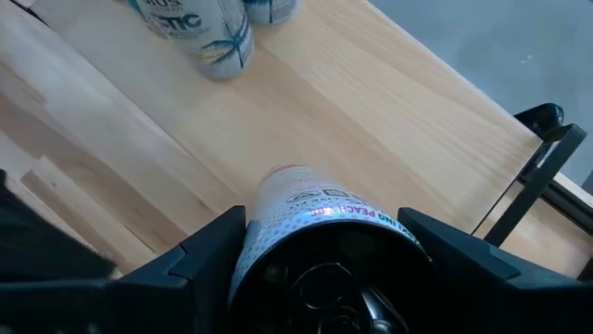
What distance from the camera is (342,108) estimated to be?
0.246m

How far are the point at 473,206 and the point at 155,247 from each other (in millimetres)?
357

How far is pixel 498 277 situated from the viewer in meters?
0.061

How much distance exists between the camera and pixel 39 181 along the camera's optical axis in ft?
1.269

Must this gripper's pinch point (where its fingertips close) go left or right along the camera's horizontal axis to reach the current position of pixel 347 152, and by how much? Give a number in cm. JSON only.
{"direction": "right", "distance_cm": 2.6}

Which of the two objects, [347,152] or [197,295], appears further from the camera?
[347,152]

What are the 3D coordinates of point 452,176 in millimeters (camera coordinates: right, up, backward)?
(120, -8, -238)

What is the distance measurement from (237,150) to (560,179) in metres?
0.402

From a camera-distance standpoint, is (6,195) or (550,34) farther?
(550,34)

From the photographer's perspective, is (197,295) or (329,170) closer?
(197,295)

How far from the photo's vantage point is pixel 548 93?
124.9 cm

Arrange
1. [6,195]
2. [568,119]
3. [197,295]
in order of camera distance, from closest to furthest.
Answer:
[197,295]
[6,195]
[568,119]

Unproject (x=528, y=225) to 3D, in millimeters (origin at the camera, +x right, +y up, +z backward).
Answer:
(287, -75, -377)

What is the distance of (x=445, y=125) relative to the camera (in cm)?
24.3

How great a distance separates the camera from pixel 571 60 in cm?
126.3

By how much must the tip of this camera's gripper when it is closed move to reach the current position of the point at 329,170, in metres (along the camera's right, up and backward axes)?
(0.011, 0.016, -0.131)

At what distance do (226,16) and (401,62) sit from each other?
0.478ft

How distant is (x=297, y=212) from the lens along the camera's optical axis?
78mm

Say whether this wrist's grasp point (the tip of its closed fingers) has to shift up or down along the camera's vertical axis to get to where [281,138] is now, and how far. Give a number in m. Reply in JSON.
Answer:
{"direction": "up", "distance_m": 0.041}

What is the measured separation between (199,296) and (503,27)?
64.50 inches

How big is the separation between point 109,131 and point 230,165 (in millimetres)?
254

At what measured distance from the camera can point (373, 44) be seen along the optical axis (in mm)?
251

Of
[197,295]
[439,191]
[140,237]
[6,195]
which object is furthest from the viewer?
[140,237]

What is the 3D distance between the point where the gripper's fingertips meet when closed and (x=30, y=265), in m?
0.128

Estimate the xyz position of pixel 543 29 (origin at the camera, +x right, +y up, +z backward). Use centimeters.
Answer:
(103.7, 59.2, -128.2)

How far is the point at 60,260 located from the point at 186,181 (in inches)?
10.07

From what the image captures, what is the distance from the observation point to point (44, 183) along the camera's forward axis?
38.6 cm
